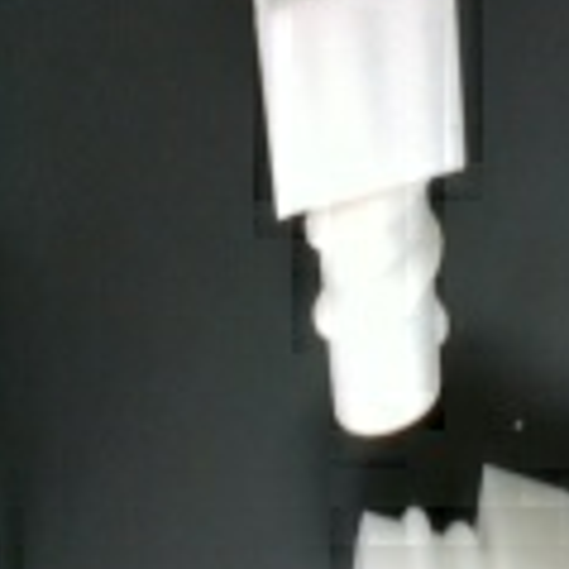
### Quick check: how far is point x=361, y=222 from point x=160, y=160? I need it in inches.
My estimate is 1.8 in.

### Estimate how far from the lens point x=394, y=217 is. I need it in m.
About 0.124 m.

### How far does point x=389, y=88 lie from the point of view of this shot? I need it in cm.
11.6 cm or so.

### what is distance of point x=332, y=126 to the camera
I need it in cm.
Approximately 11.7 cm.

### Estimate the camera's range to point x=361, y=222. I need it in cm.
12.5 cm, roughly.

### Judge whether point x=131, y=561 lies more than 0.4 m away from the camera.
nope

